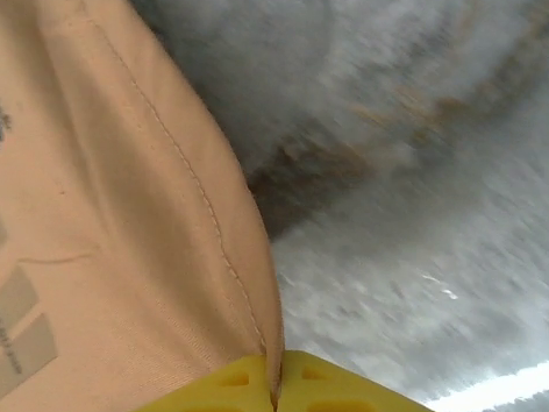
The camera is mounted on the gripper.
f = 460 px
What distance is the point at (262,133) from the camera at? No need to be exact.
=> 0.14 meters
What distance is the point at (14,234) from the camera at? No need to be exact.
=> 0.19 meters
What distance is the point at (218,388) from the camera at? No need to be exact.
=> 0.08 meters
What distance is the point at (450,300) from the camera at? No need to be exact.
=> 0.13 meters
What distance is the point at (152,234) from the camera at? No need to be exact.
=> 0.15 meters
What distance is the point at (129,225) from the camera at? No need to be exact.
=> 0.16 meters
